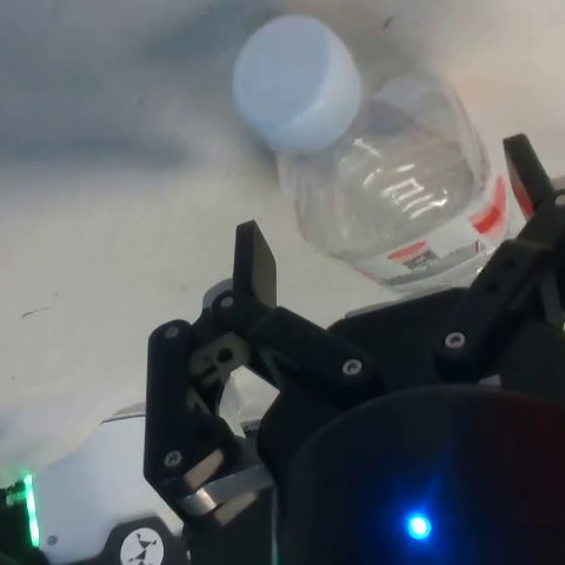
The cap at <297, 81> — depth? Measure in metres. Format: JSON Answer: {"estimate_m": 0.179}
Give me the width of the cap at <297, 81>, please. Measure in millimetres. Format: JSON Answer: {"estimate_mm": 34}
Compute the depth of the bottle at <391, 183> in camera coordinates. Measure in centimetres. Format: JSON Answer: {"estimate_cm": 21.3}
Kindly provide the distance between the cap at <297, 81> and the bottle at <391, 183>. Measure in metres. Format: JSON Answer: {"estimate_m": 0.048}
